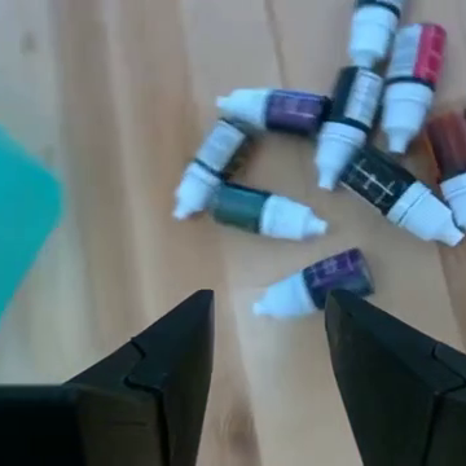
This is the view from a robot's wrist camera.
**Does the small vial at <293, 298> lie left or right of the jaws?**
right

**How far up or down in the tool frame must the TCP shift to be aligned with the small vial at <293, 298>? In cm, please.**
Go 2.4 centimetres down.

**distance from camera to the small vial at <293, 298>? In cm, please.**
Close to 16.6 centimetres.

